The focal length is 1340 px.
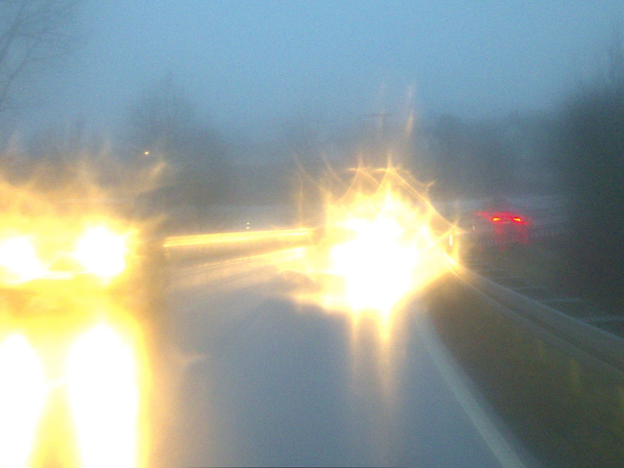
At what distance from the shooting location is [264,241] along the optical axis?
49.5 meters

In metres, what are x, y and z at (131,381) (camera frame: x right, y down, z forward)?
(-2.67, 2.16, 19.71)

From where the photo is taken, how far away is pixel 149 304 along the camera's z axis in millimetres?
19503

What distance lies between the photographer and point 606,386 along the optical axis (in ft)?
38.5

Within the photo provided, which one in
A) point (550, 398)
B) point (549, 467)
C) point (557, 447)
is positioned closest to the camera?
point (549, 467)

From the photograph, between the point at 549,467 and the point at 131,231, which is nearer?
the point at 549,467

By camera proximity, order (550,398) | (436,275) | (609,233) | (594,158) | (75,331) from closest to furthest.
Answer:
(550,398) < (75,331) < (436,275) < (609,233) < (594,158)

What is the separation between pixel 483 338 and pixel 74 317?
20.3 ft

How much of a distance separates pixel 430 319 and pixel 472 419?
8839mm

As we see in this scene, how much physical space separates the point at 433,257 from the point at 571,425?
15485 mm

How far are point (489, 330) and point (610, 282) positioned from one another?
12168 mm

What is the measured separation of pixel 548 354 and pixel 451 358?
1035mm

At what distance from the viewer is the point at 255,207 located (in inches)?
1948

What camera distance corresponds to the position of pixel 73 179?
1974 inches

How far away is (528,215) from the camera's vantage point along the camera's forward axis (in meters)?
79.4

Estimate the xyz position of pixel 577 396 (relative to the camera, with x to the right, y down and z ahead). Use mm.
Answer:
(2206, 1342, 11161)

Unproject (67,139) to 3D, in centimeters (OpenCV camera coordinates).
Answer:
(-893, -341, 4864)

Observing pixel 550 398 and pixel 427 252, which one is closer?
pixel 550 398

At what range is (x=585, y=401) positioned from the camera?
11021mm

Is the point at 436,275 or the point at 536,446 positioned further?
the point at 436,275

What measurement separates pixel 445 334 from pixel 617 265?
14167mm

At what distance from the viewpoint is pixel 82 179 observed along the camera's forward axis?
162ft

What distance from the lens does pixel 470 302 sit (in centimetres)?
2247
